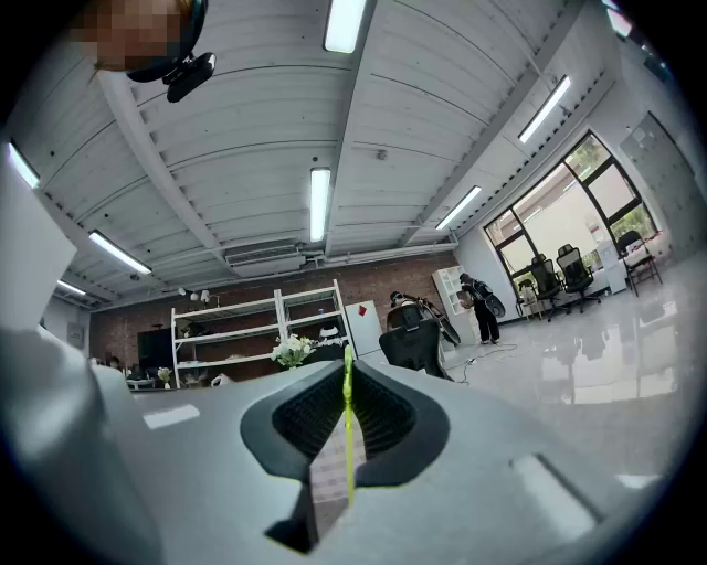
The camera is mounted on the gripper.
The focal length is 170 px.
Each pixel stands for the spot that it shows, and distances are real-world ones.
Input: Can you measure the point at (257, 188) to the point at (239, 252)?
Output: 1.26 metres.
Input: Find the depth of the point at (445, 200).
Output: 2.52 metres.
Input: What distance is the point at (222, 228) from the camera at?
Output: 2.07 metres.
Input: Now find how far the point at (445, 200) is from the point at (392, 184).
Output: 1.08 metres.
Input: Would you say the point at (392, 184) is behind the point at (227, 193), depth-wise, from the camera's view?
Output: Yep.
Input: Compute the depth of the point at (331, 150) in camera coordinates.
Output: 1.53 metres.
